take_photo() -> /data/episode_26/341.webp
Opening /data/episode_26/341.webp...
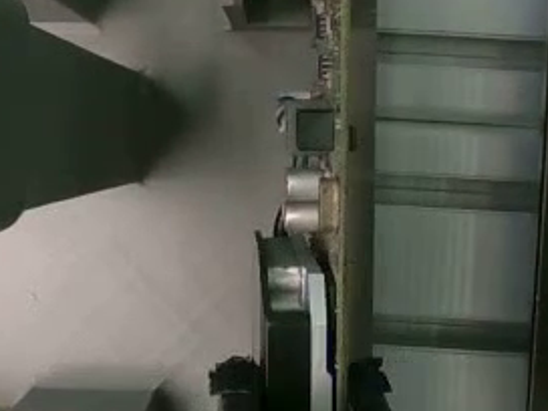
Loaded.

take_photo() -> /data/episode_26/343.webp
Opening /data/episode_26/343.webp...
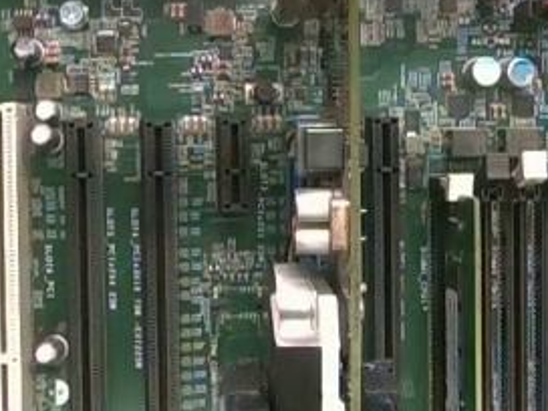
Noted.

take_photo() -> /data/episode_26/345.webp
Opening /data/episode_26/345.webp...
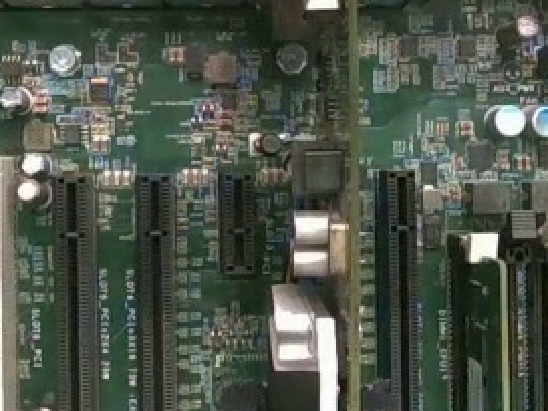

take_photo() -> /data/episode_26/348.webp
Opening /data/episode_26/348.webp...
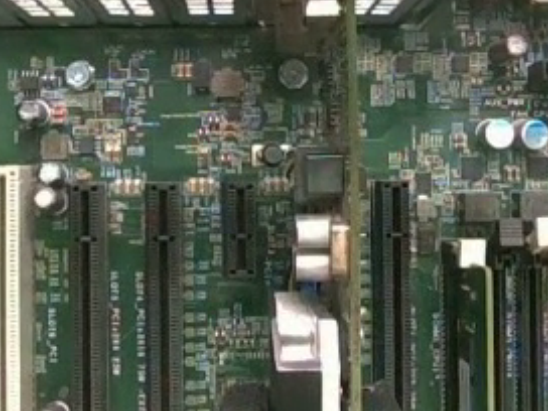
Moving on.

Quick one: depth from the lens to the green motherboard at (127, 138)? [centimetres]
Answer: It's about 21.9 cm away.
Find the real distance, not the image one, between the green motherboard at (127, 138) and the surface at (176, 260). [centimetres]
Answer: They're about 3.6 cm apart.
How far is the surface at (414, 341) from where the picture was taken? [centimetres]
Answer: Roughly 22.4 cm from the viewpoint.
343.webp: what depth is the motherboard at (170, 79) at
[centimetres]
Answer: 22.1 cm.
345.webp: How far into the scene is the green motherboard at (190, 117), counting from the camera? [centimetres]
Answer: Its depth is about 20.6 cm.
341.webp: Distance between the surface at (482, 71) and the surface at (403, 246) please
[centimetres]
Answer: Around 5.5 cm, point to point.
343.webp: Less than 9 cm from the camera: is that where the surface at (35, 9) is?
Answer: no
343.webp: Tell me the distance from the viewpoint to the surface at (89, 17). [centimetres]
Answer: It's 21.8 cm away.
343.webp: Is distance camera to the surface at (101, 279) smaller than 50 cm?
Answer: yes
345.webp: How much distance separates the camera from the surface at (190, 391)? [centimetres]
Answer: Depth: 20.9 cm.
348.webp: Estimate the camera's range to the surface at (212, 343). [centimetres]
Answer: Looks like 22.2 cm.
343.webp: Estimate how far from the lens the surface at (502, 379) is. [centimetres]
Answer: 23.2 cm from the camera.
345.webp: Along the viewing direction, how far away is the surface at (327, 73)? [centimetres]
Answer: 20.2 cm, roughly.
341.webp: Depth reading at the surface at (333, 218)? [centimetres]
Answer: 15.1 cm.
